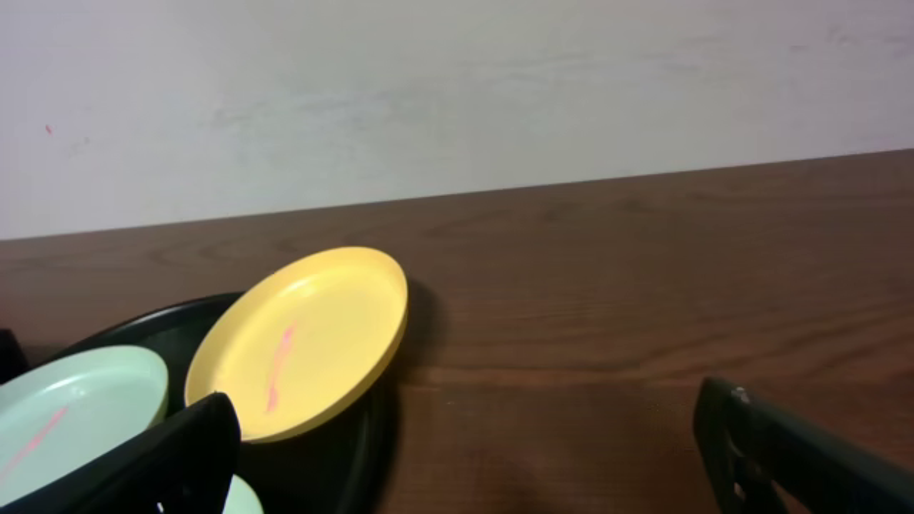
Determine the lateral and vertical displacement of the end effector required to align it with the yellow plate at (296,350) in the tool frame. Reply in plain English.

To center the yellow plate at (296,350) on the tool axis, the gripper moves 12.5 centimetres to the left and 14.9 centimetres down.

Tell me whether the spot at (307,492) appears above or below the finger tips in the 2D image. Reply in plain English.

The spot at (307,492) appears below the finger tips in the 2D image.

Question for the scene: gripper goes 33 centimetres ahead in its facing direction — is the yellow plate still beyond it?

No.

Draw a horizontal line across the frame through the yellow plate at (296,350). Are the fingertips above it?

No.

